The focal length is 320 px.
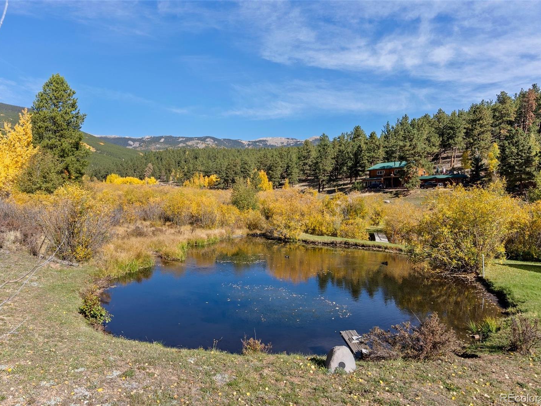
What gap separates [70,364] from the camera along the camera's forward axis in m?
9.70

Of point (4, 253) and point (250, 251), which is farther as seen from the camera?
point (250, 251)

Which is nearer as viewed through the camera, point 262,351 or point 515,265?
point 262,351

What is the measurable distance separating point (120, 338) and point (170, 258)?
64.0 feet

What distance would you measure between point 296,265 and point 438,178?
2392 inches

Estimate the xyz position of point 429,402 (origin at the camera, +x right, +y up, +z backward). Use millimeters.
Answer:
(4477, -5609, -9277)

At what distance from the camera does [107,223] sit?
86.1 ft

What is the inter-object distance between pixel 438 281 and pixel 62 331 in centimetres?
2767

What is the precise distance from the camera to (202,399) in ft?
28.9

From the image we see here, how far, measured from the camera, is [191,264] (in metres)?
32.3

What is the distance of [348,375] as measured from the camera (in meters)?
10.8

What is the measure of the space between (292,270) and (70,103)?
34.5 metres

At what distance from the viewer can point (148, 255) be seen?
30675mm

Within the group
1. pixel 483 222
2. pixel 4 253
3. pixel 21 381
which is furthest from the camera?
pixel 483 222

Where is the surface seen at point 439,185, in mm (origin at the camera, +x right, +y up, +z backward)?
(38352, 3942, -75100)

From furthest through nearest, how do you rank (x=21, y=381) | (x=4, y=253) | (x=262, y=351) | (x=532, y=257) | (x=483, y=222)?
(x=532, y=257) > (x=483, y=222) > (x=4, y=253) > (x=262, y=351) > (x=21, y=381)

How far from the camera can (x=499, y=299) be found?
22.3 m

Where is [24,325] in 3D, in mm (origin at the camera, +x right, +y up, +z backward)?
(-9578, -4757, -12156)

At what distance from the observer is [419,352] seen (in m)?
12.7

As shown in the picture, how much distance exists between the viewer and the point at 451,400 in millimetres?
9351

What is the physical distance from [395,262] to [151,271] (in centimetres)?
2484

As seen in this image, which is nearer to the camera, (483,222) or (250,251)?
(483,222)

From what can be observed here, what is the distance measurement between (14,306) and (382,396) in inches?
591
